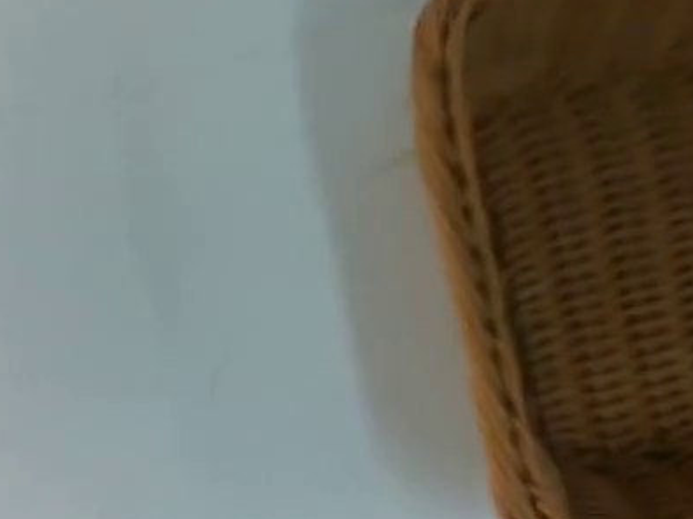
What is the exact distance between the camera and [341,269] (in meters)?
0.392

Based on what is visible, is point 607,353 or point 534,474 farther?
point 607,353

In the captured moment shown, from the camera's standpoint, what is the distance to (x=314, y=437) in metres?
0.380

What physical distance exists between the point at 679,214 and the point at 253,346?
168mm

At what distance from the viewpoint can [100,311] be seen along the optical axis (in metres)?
0.373

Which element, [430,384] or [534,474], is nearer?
[534,474]

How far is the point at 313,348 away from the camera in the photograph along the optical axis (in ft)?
1.264

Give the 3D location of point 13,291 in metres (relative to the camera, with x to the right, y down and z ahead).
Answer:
(-0.114, 0.011, 0.368)

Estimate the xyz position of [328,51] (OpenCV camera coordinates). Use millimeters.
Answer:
(-7, -77, 404)

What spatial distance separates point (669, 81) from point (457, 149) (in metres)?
0.122

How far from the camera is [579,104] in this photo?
1.347ft

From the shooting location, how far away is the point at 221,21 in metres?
0.398

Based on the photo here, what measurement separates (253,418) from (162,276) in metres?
0.060

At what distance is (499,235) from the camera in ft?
1.292

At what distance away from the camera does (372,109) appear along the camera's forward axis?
40.4 cm

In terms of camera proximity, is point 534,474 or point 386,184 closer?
point 534,474

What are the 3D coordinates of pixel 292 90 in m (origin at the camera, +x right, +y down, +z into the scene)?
(-0.020, -0.062, 0.399)

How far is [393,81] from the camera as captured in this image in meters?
0.407

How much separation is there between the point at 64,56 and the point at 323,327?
0.436 feet

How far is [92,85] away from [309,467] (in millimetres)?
156

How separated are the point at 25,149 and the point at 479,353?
173 mm
